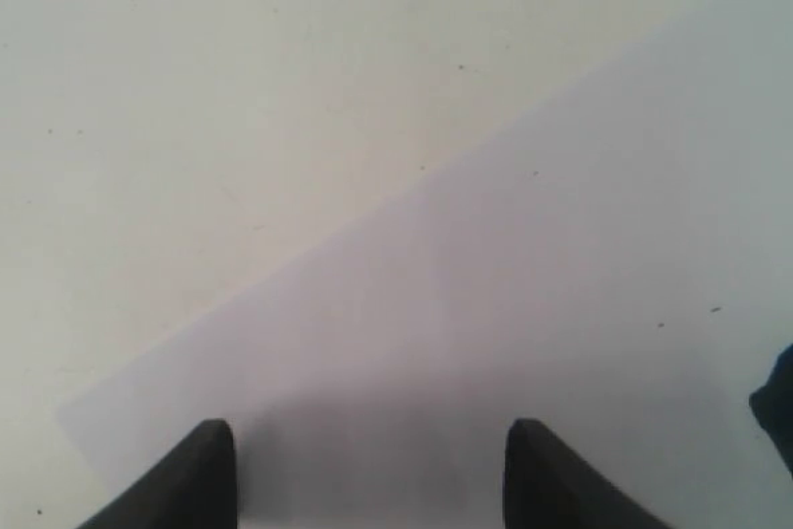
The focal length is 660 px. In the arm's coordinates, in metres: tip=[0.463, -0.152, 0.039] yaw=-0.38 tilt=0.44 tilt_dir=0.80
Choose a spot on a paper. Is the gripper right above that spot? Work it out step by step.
Paper: pixel (539, 307)
Spot straight below the gripper: (359, 454)
Gap right in the image ≈ 0.039 m
Gap up in the image ≈ 0.030 m
Image right, in the arm's axes = (cos(yaw), sin(yaw)) = (cos(-0.38), sin(-0.38)) = (0.929, -0.371)
Image up, in the arm's axes = (-sin(yaw), cos(yaw)) = (0.371, 0.929)
Move = gap right × image right + gap up × image up = 0.039 × (0.929, -0.371) + 0.030 × (0.371, 0.929) = (0.047, 0.013) m
New position = tip + move = (0.463, -0.152) + (0.047, 0.013) = (0.510, -0.139) m
Distance to move = √(0.047² + 0.013²) = 0.049 m
Lined up (within 0.02 m)? 0.049 ≥ 0.02, so no
